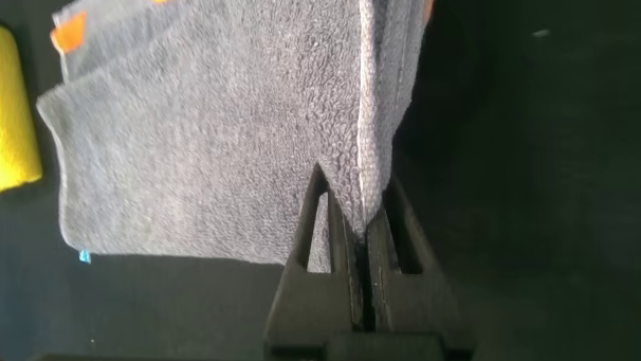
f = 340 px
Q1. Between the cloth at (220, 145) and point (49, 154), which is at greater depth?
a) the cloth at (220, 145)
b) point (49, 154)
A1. b

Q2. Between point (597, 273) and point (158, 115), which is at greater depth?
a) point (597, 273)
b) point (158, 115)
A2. b

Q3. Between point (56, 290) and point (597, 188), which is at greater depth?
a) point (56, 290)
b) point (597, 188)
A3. a

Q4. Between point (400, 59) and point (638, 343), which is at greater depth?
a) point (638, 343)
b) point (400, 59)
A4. a

